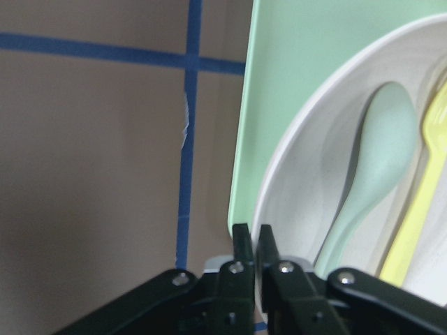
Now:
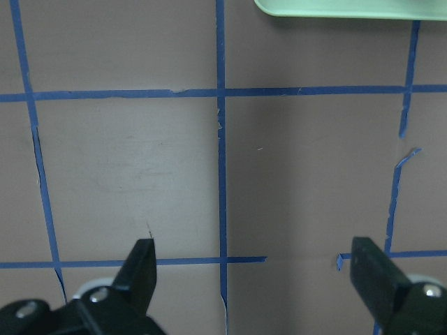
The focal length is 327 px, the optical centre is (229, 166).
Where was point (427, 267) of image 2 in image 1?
out of view
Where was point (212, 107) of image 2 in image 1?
out of view
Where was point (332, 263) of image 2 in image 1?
out of view
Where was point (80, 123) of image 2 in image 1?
out of view
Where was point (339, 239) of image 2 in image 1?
out of view
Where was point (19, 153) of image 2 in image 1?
out of view
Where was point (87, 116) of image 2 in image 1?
out of view
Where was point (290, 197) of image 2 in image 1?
out of view
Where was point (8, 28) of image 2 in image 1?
out of view
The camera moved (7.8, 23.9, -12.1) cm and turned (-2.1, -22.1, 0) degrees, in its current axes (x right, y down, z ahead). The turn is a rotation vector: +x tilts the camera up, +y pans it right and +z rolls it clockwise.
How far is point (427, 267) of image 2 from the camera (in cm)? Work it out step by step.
In image 1: out of view, so can't triangulate
Depth by eye ≈ 48.6 cm
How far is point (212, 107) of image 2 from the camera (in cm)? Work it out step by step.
In image 1: out of view, so can't triangulate
Depth by eye ≈ 41.5 cm
